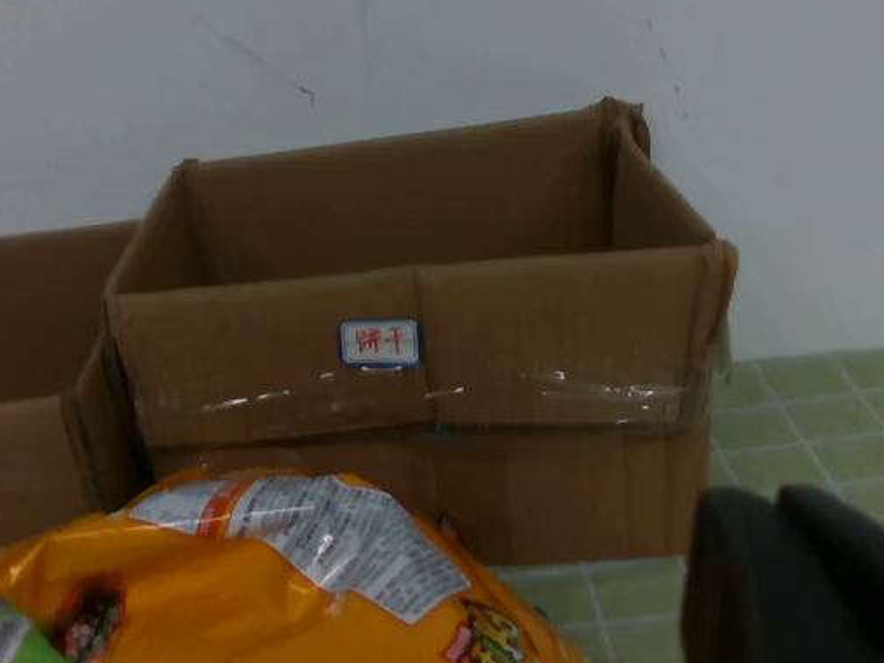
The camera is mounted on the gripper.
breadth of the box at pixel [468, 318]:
11.5 inches
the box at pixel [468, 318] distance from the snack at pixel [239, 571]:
6.2 inches
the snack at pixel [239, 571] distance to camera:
15.7 inches
